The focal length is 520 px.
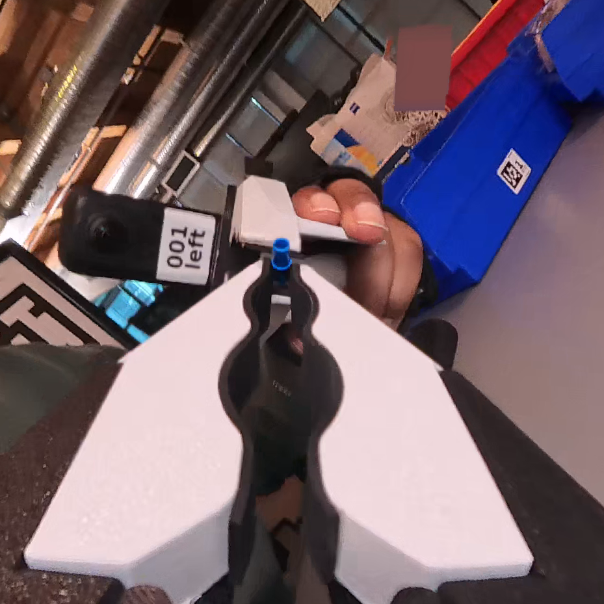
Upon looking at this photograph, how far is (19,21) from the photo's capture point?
366.3 cm

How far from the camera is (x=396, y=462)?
7.7 centimetres

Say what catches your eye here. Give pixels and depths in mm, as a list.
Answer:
- small blue pin (280,253): 135 mm

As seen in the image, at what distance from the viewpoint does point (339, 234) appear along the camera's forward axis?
0.193m

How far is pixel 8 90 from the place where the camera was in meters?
4.080

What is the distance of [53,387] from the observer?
1.145 ft

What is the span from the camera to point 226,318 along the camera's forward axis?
10.8 centimetres

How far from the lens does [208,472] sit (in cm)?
7.4

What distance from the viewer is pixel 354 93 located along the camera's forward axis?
1.249m
